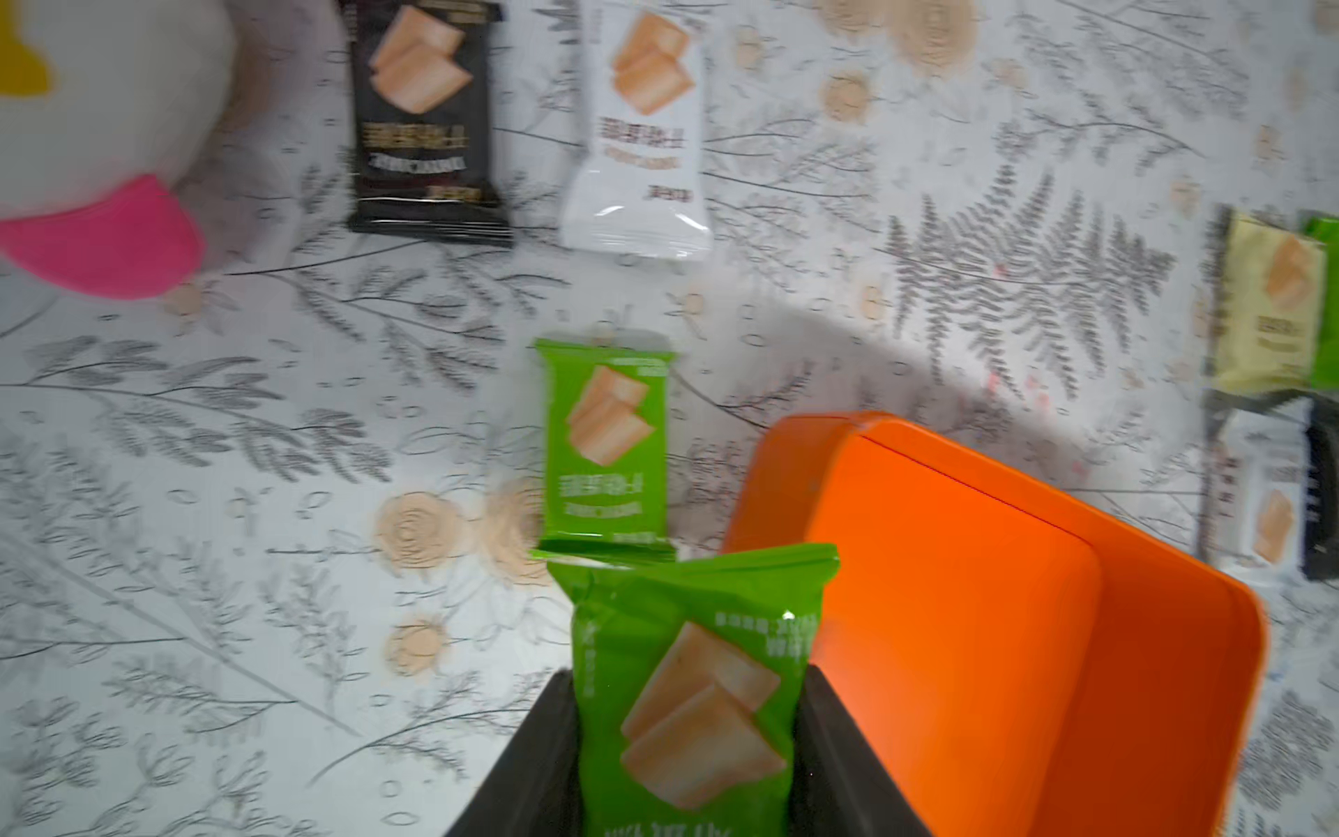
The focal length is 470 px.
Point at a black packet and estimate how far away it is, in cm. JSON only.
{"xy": [425, 193], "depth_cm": 15.8}
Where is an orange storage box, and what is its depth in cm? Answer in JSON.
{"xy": [1039, 658], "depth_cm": 21.7}
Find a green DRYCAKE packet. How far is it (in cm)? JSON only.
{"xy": [690, 635], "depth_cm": 7.6}
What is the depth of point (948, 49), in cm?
20.6
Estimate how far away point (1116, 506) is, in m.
0.23
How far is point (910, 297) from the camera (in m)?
0.20
